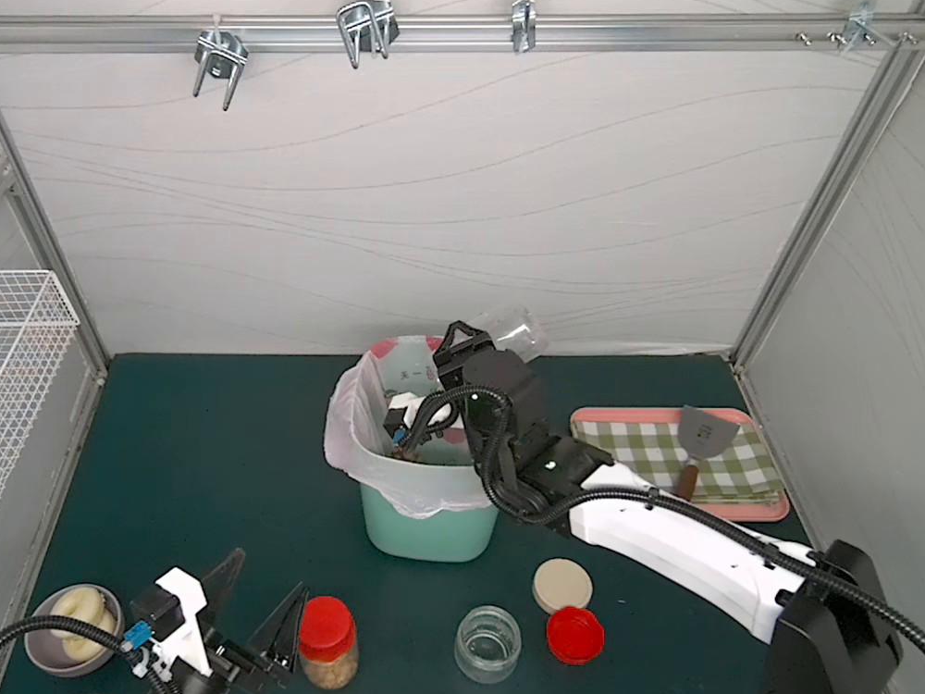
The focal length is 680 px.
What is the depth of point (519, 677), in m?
0.865
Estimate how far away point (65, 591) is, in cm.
86.9
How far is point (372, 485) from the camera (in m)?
0.827
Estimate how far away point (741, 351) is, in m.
1.253
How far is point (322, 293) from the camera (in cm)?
118.3
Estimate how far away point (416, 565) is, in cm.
96.7
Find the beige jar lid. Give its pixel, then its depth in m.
(561, 582), 0.942 m
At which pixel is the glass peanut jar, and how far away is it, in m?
(488, 639), 0.904 m
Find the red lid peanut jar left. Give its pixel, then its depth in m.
(326, 642), 0.773 m
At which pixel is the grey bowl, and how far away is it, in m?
(48, 651), 0.854 m
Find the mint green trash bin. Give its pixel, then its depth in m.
(465, 533), 0.933 m
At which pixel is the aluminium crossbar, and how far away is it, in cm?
(788, 32), 81.3 cm
